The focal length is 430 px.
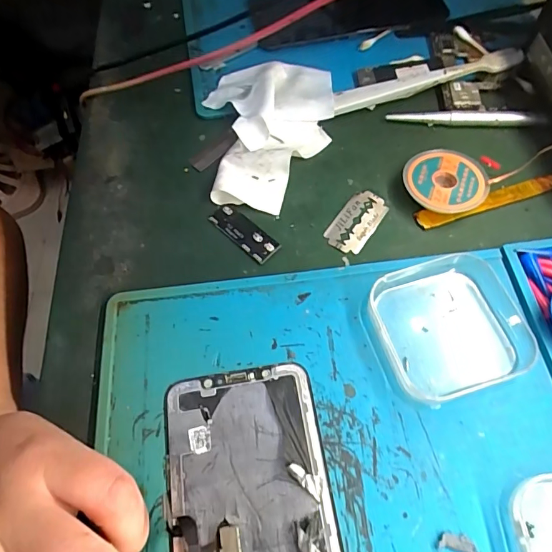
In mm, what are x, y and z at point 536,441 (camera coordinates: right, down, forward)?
(111, 71, 184)

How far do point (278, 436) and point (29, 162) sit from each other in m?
1.172

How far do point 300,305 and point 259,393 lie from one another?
0.160 feet

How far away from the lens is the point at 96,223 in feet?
0.805

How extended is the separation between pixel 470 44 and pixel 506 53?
29 millimetres

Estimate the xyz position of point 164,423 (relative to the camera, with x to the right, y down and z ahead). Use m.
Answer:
(-0.050, 0.066, 0.194)

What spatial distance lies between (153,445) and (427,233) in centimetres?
17.6

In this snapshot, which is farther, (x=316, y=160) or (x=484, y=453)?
(x=316, y=160)

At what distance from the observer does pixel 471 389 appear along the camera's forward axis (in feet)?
0.636

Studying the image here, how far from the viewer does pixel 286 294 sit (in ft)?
0.726

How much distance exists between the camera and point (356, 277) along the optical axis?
224 mm

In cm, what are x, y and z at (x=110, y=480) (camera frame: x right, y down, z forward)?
(-5.8, 7.2, 15.2)

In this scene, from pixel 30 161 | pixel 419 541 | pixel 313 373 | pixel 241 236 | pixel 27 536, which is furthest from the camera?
pixel 30 161

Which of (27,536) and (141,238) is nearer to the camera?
(27,536)

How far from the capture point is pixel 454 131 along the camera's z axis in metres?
0.269

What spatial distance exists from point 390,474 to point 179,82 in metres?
0.261

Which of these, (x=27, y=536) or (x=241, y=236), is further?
(x=241, y=236)

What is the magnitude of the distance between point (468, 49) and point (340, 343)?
22.5 cm

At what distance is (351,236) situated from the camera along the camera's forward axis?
9.34 inches

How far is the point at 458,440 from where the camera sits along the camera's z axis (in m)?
0.187

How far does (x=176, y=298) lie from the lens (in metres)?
0.223

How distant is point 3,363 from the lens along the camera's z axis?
23.0 centimetres

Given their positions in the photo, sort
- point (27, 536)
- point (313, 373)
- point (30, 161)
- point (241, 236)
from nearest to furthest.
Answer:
point (27, 536) < point (313, 373) < point (241, 236) < point (30, 161)
